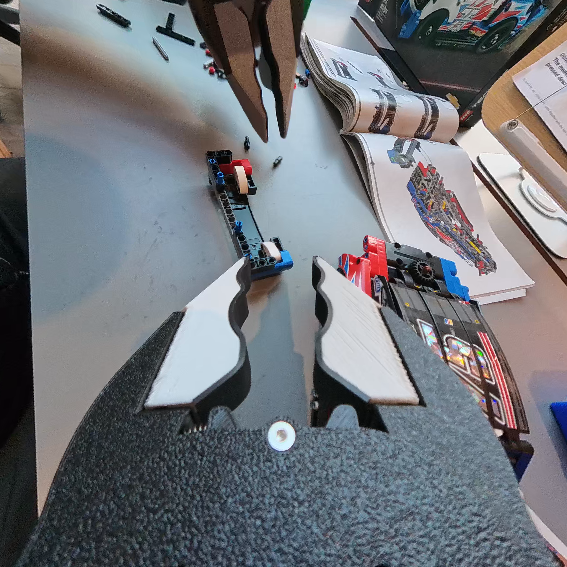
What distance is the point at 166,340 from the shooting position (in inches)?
3.13

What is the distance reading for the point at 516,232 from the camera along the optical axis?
1.185ft

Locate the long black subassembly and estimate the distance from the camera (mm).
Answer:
(242, 211), 228 mm

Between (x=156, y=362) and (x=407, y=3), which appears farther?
(x=407, y=3)

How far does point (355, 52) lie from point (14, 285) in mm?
646

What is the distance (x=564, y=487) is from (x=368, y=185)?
1.109 ft

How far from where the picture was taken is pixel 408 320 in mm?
146

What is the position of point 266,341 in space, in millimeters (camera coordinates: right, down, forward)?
(-13, 45, 184)

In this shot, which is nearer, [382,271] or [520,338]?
[382,271]

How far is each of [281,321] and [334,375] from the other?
126 mm

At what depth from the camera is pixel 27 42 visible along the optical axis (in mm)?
241

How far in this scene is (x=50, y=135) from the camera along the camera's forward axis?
0.205 meters

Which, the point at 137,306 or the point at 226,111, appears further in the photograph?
the point at 226,111

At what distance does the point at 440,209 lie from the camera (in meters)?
0.317

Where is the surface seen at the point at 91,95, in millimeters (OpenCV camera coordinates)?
(-191, -187, 236)

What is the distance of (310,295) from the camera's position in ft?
0.696

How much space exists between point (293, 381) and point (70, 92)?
33.9cm

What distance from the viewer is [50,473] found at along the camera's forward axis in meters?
0.123
